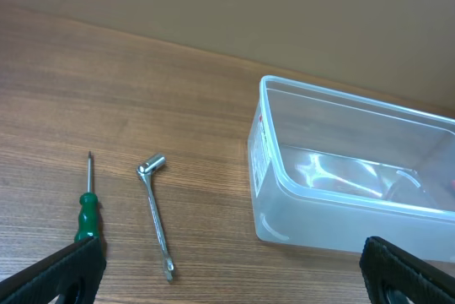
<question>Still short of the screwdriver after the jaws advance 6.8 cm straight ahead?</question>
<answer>yes</answer>
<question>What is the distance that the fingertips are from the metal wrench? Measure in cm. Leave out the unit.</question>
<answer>22.4</answer>
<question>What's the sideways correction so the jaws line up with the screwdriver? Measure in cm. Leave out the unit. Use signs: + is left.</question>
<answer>+12.7</answer>
